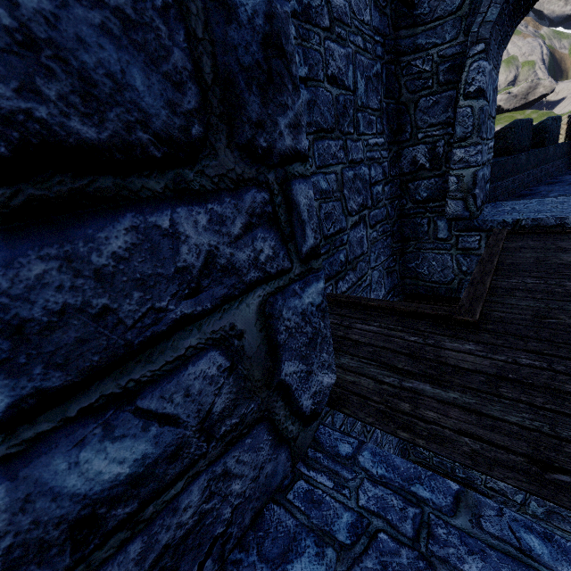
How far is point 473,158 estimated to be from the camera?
17.7ft

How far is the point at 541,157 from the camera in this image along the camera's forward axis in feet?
29.2

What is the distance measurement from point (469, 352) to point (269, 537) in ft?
5.80

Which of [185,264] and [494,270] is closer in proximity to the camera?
[185,264]

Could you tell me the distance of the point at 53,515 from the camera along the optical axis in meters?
0.68

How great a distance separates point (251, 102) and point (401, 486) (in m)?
1.75

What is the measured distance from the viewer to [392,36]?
5.48m

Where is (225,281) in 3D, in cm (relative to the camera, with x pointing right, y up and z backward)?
(-21, 1, -101)

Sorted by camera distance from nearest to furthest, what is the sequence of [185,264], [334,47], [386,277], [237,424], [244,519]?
1. [185,264]
2. [237,424]
3. [244,519]
4. [334,47]
5. [386,277]

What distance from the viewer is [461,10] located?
493 cm

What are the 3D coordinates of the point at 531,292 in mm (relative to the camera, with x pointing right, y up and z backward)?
(2368, -64, -2750)

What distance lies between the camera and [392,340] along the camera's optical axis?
2.38 m

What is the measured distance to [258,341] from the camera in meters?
1.17

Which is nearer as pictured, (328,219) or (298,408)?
(298,408)

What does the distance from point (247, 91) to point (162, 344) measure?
2.97ft

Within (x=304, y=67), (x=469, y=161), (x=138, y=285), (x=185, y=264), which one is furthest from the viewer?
(x=469, y=161)

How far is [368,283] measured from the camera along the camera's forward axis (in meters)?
5.94

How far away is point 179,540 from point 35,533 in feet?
1.56

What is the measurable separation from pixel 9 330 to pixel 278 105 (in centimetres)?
111

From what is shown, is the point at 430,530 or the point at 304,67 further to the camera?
the point at 304,67

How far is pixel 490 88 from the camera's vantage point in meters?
5.52

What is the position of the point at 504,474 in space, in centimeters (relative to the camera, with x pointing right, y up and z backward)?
(99, -85, -129)

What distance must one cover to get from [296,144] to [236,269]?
63 cm
